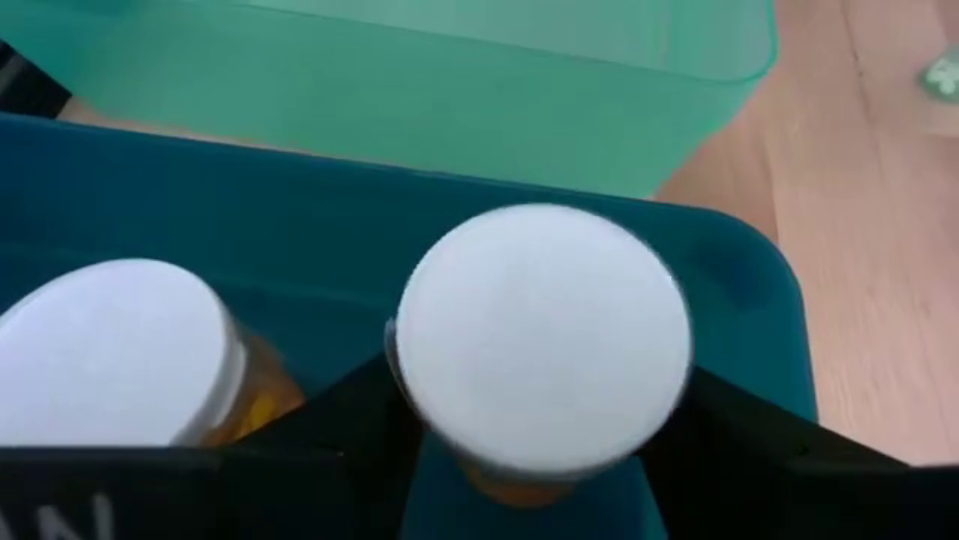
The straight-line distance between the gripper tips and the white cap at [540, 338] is 4.2 centimeters.
